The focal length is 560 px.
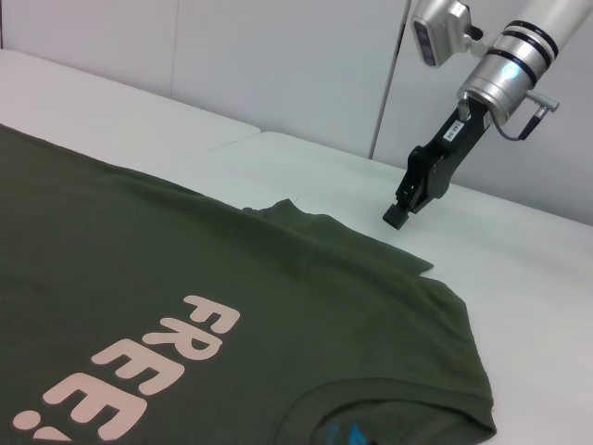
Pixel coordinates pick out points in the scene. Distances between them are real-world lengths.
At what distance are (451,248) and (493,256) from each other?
0.046 metres

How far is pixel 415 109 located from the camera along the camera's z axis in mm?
817

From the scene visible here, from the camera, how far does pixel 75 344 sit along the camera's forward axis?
0.360 m

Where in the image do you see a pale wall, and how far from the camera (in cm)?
[279,65], 88.0 cm

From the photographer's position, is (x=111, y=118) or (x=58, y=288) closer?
(x=58, y=288)

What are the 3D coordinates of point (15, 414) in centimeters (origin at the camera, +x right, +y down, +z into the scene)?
(-14.5, 10.0, 30.1)

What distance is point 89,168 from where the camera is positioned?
2.054 feet

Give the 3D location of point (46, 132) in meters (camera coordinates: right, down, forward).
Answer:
(-0.306, -0.118, 0.717)

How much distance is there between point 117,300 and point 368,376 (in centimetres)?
18.7

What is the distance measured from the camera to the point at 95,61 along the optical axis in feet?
3.340

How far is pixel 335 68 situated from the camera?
2.773 feet

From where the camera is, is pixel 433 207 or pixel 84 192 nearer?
pixel 84 192

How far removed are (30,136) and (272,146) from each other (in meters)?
0.327

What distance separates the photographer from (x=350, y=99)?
0.851m

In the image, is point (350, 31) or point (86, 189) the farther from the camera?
point (350, 31)

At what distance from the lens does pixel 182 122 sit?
2.845 feet

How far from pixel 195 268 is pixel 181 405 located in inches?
6.31

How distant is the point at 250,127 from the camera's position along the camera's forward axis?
916 millimetres
